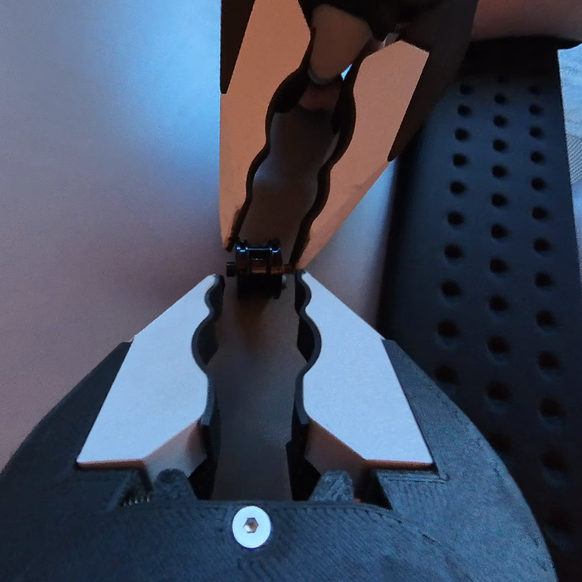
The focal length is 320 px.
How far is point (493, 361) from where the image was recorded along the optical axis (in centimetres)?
15.2

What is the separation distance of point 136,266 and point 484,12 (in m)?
0.275

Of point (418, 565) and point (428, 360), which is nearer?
point (418, 565)

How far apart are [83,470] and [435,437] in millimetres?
72

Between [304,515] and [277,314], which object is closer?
[304,515]

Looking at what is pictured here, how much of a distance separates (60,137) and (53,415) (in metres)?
0.185

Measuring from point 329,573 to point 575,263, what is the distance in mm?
207

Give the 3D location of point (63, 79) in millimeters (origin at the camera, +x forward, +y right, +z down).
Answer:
(198, -148, -136)

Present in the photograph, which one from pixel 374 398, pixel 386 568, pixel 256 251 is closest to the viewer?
pixel 386 568

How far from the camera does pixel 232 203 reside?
14.5 cm

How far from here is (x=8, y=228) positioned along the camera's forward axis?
0.503 feet

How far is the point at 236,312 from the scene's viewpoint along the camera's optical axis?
0.160m

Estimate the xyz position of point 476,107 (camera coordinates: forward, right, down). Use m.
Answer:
(0.221, 0.116, -0.116)

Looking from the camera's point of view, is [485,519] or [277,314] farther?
[277,314]

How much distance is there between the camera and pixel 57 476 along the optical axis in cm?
5.5

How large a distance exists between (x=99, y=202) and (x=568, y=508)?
10.08 inches

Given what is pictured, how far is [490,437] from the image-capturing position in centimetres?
13.8

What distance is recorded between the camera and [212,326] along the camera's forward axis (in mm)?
101

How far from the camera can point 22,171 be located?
0.167 meters

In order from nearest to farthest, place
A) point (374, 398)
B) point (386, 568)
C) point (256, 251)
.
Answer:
point (386, 568) → point (374, 398) → point (256, 251)

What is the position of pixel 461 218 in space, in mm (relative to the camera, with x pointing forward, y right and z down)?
(185, 90, -38)

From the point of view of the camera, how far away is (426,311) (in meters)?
0.157

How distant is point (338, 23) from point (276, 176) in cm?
7.5
